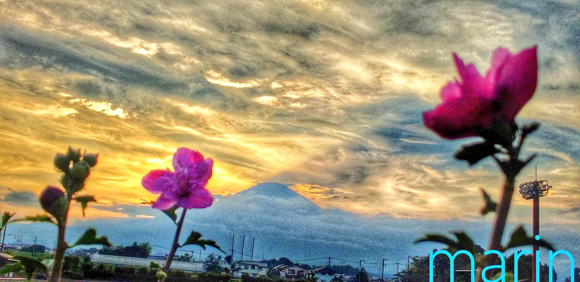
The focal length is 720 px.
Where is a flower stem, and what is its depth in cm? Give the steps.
Pixel: (502, 213)
Edge pixels: (493, 249), (511, 175)
Size in pixels = sqrt((511 - 493)^2 + (249 - 175)^2) = 76 px
True size: about 5.1 cm
Distance = focal length * true size / size in pixels = 720 * 5.1 / 76 = 48.3 cm
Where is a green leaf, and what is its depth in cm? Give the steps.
Pixel: (525, 240)
Edge pixels: (510, 237), (555, 249)
Size in pixels = sqrt((555 - 510)^2 + (249 - 237)^2) = 47 px
True size: about 3.5 cm
Distance = focal length * true size / size in pixels = 720 * 3.5 / 47 = 53.6 cm
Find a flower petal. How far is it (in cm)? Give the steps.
Pixel: (516, 82)
Edge pixels: (504, 118), (530, 47)
Size in pixels = sqrt((530 - 504)^2 + (118 - 47)^2) = 76 px
True size: about 5.0 cm
Distance = focal length * true size / size in pixels = 720 * 5.0 / 76 = 47.4 cm
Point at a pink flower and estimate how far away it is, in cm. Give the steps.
Pixel: (484, 95)
Edge pixels: (431, 128), (536, 61)
Size in pixels = sqrt((536 - 431)^2 + (128 - 61)^2) = 125 px
True size: about 8.5 cm
Distance = focal length * true size / size in pixels = 720 * 8.5 / 125 = 49.0 cm
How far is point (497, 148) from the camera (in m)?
0.500
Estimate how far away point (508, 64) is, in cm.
49.2
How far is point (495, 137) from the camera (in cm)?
49.1
